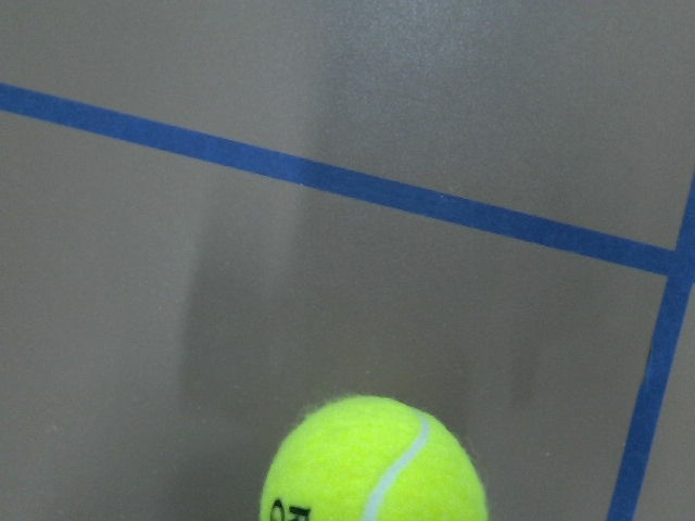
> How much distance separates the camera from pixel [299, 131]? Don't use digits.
Nineteen centimetres
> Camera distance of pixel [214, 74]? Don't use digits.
Nineteen centimetres
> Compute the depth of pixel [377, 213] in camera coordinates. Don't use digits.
Nineteen centimetres
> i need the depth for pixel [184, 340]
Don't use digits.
Nineteen centimetres
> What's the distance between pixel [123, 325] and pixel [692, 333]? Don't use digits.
Twenty-two centimetres
